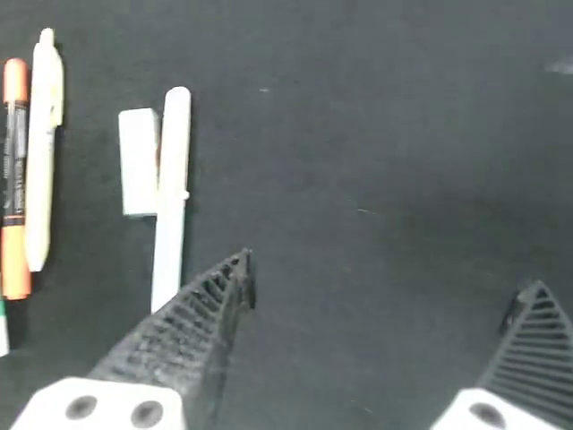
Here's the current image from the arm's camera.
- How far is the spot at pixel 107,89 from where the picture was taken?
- Roughly 25.1 cm.
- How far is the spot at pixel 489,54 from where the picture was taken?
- Roughly 24.4 cm.
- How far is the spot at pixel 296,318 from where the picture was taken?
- Roughly 23.1 cm.
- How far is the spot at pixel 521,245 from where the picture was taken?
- Roughly 23.0 cm.
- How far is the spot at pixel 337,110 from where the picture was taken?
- Roughly 24.3 cm.
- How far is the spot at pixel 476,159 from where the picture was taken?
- Roughly 23.7 cm.
